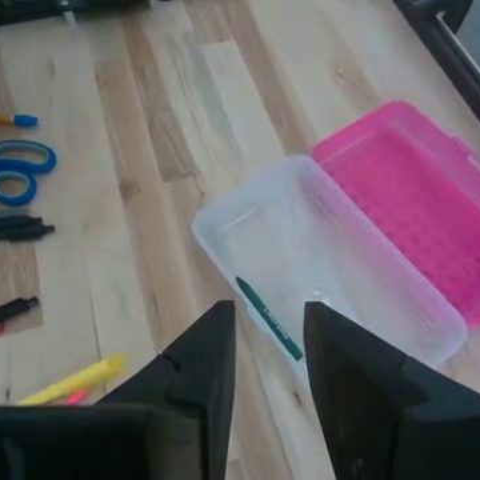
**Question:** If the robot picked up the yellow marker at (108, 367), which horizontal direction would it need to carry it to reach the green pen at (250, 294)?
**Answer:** right

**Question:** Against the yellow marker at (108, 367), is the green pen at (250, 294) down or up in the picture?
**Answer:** up

